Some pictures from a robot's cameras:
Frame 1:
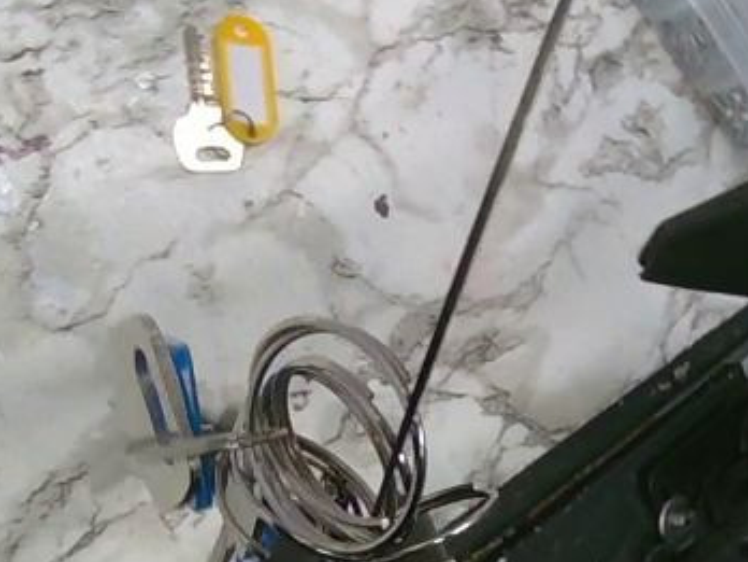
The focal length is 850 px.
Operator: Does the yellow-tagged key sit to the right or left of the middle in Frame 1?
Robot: Left
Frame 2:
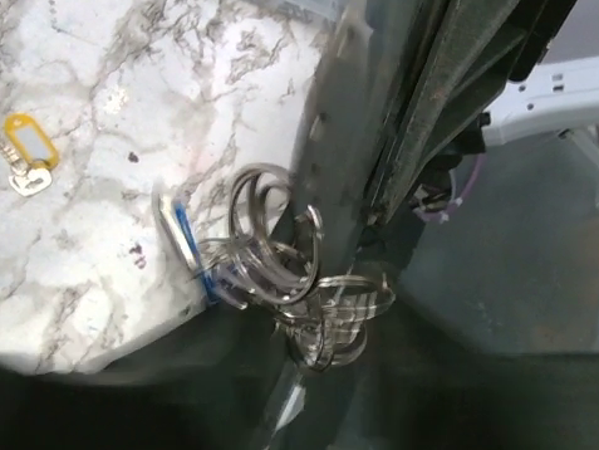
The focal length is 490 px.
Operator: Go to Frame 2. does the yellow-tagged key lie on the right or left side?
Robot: Left
